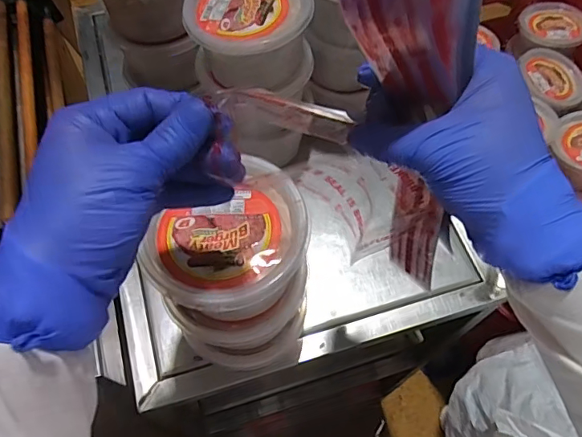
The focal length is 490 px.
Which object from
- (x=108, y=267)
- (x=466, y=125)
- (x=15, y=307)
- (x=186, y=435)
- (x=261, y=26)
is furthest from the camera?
(x=186, y=435)

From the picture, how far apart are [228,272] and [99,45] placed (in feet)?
1.835

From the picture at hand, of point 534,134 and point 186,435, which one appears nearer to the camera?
point 534,134

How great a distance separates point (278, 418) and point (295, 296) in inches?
31.08

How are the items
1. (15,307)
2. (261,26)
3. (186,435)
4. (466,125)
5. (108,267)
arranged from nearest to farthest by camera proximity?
(15,307)
(108,267)
(466,125)
(261,26)
(186,435)

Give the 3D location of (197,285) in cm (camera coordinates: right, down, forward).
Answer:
(-6.3, 4.5, 32.4)

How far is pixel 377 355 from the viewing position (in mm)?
859

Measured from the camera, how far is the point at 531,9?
0.942 metres

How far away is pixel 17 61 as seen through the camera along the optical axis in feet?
1.984

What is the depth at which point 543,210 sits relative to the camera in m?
0.223

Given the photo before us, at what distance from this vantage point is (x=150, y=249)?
1.116ft

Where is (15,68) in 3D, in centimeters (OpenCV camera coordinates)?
(-34.2, -18.6, 60.1)

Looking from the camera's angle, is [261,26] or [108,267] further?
[261,26]

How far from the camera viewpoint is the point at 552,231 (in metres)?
0.223

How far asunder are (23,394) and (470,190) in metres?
0.213

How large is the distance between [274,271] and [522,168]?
0.557 ft

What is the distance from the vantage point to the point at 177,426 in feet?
3.735

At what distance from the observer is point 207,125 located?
23.4cm

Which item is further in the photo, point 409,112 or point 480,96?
point 409,112

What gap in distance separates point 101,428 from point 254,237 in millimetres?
923

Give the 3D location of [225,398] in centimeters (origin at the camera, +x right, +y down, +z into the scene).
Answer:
(-10.6, 29.3, 79.2)

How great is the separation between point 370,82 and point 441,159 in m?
0.060

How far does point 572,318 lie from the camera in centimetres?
23.3
